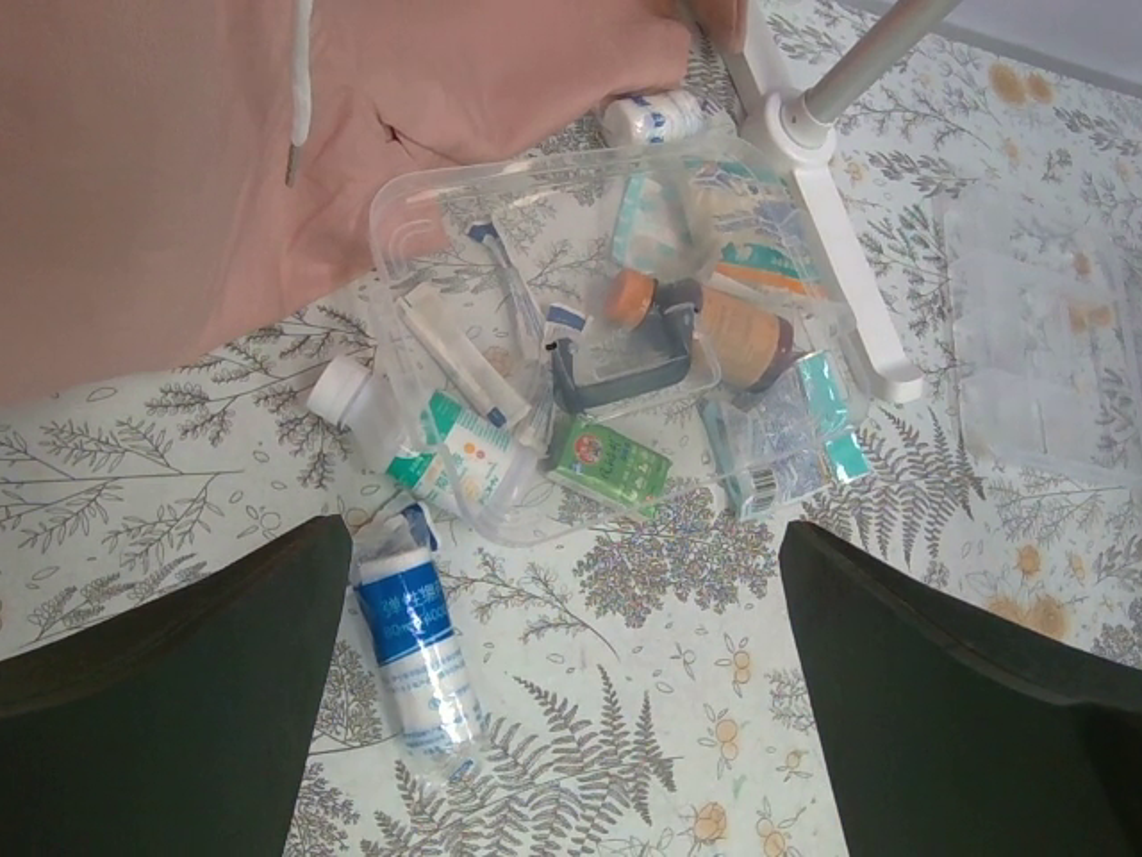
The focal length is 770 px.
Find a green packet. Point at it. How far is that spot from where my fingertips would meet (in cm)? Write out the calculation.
Where the fingertips would meet: pixel (567, 533), depth ≈ 14.9 cm
Green packet: pixel (609, 468), depth ≈ 38.2 cm
Ahead = object depth − fingertip depth = 38.2 − 14.9 = 23.3 cm
Right of the fingertips ≈ 1.7 cm
Down from the fingertips ≈ -0.3 cm
Straight-line distance = √(ahead² + right² + down²) = √(23.3² + 1.7² + (-0.3)²) = 23.4 cm
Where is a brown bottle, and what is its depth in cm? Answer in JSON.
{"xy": [750, 338], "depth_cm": 40.6}
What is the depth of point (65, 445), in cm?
31.4
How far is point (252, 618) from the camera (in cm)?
10.5
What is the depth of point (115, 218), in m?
0.200
